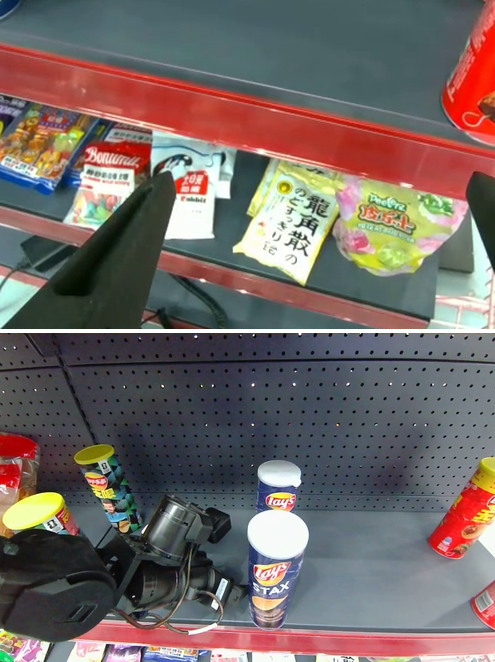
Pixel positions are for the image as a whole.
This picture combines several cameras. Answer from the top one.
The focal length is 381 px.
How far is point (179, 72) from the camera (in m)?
0.260
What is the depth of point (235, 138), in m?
0.268
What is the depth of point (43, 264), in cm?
101.6
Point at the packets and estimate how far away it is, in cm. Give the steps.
Pixel: (302, 215)
Endpoints: (252, 199), (328, 233)
Size in the image = √((328 − 252)² + (233 − 199)²) = 83 px
True size ≈ 14.4 cm
Depth = focal length × true size / size in the image = 381 × 14.4 / 83 = 66.1 cm
